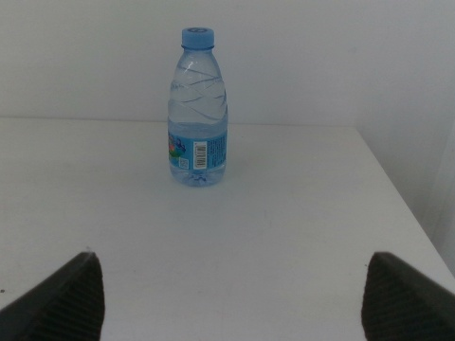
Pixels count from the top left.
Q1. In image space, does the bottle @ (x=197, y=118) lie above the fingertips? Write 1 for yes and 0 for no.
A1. 1

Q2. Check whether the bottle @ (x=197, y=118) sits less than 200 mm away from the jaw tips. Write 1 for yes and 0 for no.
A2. 0

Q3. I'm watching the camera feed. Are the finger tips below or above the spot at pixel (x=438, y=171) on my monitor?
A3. below

